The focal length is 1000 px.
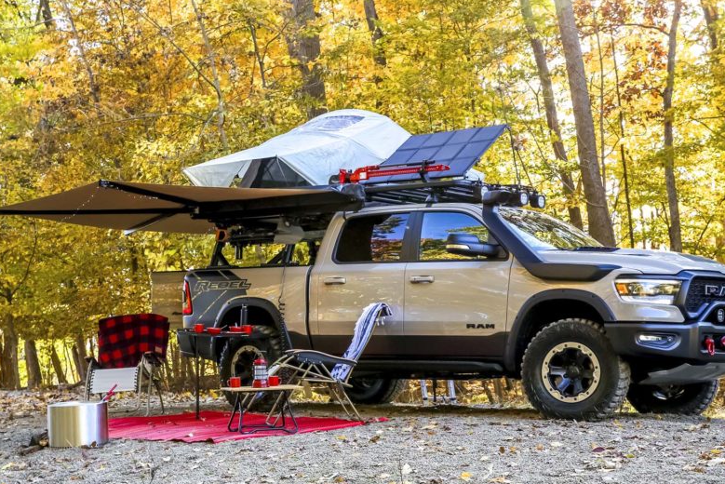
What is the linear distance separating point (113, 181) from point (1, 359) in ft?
53.0

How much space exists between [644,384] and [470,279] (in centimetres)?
186

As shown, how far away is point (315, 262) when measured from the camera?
9.72 metres

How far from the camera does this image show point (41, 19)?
23605 millimetres

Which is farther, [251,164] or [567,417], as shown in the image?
[251,164]

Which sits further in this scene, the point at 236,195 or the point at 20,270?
the point at 20,270

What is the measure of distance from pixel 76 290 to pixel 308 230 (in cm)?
839

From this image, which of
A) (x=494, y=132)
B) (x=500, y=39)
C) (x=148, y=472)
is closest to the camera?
(x=148, y=472)

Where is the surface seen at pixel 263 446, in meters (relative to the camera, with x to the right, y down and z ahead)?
(-0.75, 1.56, 7.64)

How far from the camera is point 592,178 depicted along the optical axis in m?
13.7

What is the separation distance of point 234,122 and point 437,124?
308 centimetres

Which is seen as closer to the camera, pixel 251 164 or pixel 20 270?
pixel 251 164

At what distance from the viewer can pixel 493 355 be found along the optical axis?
8451 mm

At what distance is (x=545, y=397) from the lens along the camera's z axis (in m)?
8.05

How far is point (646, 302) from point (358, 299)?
2696mm

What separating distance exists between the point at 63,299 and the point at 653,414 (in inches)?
458

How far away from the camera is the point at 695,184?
18944 mm

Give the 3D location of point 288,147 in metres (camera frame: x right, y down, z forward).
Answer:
(-0.78, -0.99, 10.48)

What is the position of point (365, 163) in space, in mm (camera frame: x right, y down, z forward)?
(32, -851, 10842)

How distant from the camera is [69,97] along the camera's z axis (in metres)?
17.5

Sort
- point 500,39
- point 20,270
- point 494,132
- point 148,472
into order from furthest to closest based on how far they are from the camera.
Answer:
1. point 20,270
2. point 500,39
3. point 494,132
4. point 148,472

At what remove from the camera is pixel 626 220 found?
21444 mm

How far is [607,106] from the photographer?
20.2 metres
